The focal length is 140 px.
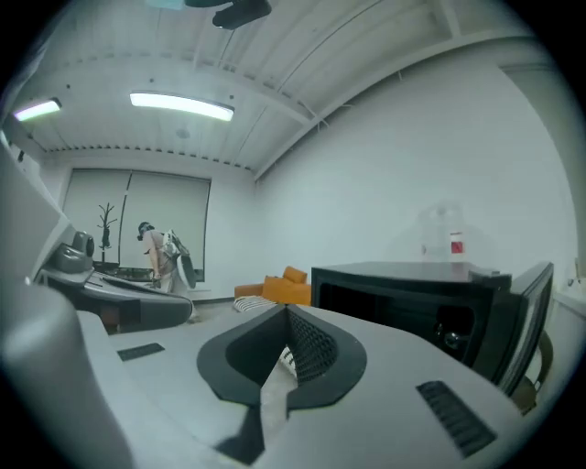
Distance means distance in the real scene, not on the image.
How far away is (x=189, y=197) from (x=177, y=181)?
440 mm

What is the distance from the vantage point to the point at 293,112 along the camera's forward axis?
1410 mm

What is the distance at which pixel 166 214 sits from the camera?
6.938 feet

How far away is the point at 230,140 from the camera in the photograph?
6.906 feet

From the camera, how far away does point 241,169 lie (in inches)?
114.50

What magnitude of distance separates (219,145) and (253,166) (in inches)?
34.76

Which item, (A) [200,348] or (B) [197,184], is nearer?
(A) [200,348]

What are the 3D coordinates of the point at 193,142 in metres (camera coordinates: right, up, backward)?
(-1.872, 1.730, -2.002)

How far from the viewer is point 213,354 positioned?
5.2 cm

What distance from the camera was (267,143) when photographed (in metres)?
2.222

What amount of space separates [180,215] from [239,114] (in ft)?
6.911

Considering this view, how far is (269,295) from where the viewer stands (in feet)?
5.452

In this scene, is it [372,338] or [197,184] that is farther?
[197,184]

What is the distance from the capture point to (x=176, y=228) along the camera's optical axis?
221.7 cm

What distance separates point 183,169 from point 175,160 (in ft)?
0.955

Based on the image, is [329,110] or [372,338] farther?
[329,110]

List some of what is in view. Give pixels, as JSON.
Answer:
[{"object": "black mini fridge", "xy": [413, 308]}]

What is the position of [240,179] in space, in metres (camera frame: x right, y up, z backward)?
(-1.175, 1.210, -2.883)
